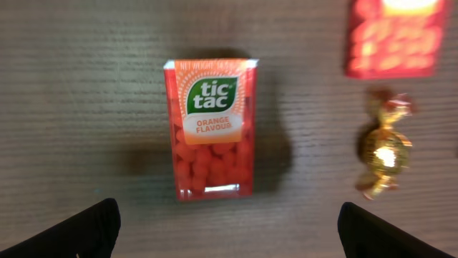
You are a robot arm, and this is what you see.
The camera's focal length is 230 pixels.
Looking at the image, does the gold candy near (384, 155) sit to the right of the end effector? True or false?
true
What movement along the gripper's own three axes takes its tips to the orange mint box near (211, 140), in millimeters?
left 7, up 27, forward 16
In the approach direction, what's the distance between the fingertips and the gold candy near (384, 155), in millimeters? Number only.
32
